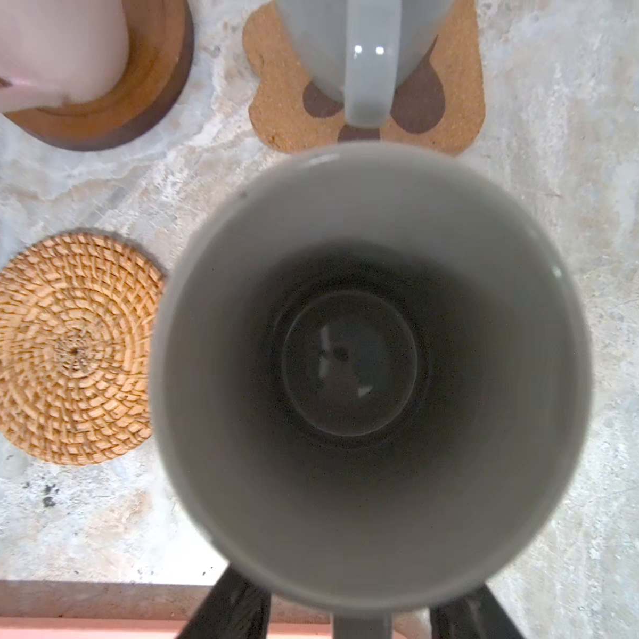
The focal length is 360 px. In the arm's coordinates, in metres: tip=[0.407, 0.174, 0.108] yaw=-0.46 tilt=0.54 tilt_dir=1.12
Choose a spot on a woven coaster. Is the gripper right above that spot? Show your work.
Woven coaster: pixel (64, 316)
Spot straight below the gripper: (337, 550)
Error right in the picture ≈ -0.137 m
Error up in the picture ≈ 0.072 m
Picture right, in the arm's axes = (cos(yaw), sin(yaw)) = (cos(-0.46), sin(-0.46)) = (0.896, -0.444)
Picture up, in the arm's axes = (-sin(yaw), cos(yaw)) = (0.444, 0.896)
Move = error right × picture right + error up × picture up = -0.137 × (0.896, -0.444) + 0.072 × (0.444, 0.896) = (-0.091, 0.125) m
New position = tip + move = (0.407, 0.174) + (-0.091, 0.125) = (0.316, 0.299) m
Length of the move = √((-0.091)² + 0.125²) = 0.155 m
Lined up (within 0.02 m)? 0.155 ≥ 0.02, so no
